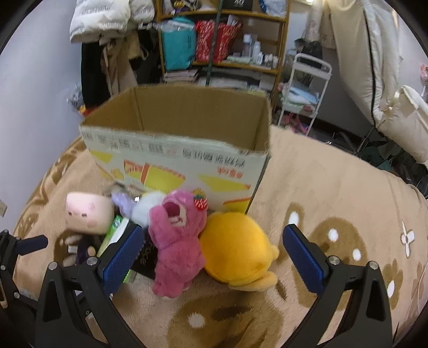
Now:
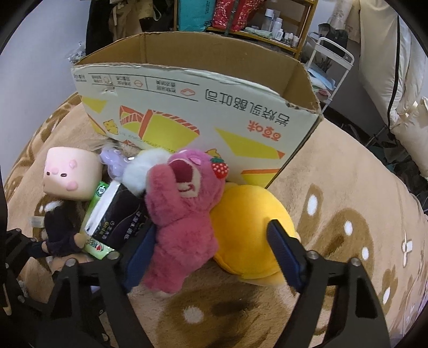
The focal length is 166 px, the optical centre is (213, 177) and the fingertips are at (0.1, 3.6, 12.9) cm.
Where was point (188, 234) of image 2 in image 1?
[180, 252]
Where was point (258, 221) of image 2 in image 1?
[238, 240]
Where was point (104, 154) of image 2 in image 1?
[115, 197]
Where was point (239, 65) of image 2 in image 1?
[215, 112]
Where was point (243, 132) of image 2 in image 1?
[215, 175]
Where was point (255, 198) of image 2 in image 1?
[235, 222]
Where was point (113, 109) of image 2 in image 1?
[118, 162]
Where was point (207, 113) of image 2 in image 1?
[187, 165]
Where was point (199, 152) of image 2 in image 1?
[185, 193]
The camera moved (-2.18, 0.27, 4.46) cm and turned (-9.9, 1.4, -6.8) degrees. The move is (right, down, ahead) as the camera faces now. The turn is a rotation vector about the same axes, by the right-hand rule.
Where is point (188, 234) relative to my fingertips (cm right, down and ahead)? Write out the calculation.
Same point in image 1: (180, 252)
Lens distortion: too large to triangulate
Depth by eye ≈ 10.1 cm
Right of the camera ≈ -1.6 cm
Down from the camera ≈ 3.6 cm
From the fingertips = (right, down, depth) − fingertips = (-1.6, 3.6, 10.1) − (0.1, 3.6, 12.9) = (-1.7, 0.0, -2.8) cm
If I closed now, would that point be between the fingertips? maybe
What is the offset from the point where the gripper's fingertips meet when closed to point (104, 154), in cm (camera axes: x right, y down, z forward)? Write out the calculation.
Same point in image 1: (115, 197)
Lens distortion: too large to triangulate
Depth by eye ≈ 15.2 cm
Right of the camera ≈ -11.9 cm
Down from the camera ≈ -2.5 cm
From the fingertips = (right, down, depth) − fingertips = (-11.9, -2.5, 15.2) − (0.1, 3.6, 12.9) = (-12.0, -6.1, 2.3) cm
If I closed now, would that point be between the fingertips? no
